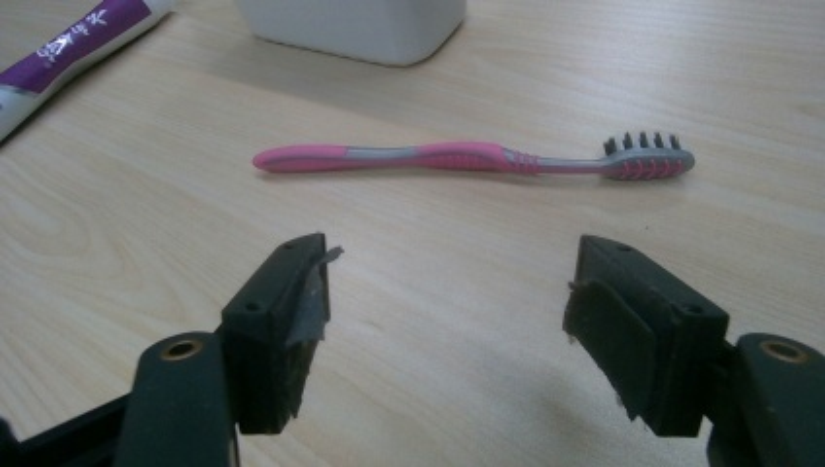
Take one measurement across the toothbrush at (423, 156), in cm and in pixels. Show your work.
Actual span ≈ 18.6 cm
Edges: (255, 156), (693, 156)
Apparent span = 693 − 255 = 438 px
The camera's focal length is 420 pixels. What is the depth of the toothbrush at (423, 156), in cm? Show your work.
Distance from the camera = focal length × actual span ÷ apparent span = 420 × 18.6 ÷ 438 = 17.8 cm
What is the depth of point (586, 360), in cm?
13.1
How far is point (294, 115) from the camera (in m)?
0.23
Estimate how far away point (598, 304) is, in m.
0.09
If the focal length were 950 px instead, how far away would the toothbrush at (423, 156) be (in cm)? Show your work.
Distance from the camera = focal length × actual span ÷ apparent span = 950 × 18.6 ÷ 438 = 40.3 cm
